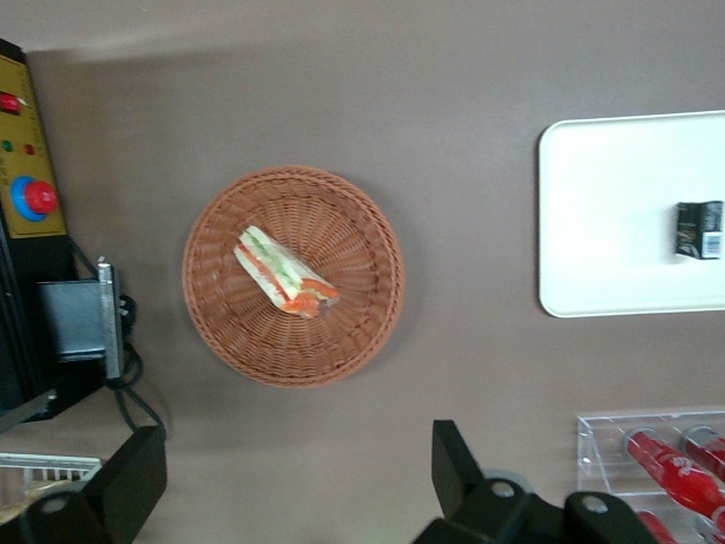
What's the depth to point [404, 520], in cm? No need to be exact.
Roughly 69 cm.
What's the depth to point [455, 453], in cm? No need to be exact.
Roughly 12 cm.
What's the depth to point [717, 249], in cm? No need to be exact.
Roughly 56 cm.
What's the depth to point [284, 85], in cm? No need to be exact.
Roughly 61 cm.
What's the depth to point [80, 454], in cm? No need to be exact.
Roughly 70 cm.
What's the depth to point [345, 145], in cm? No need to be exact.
Roughly 62 cm.
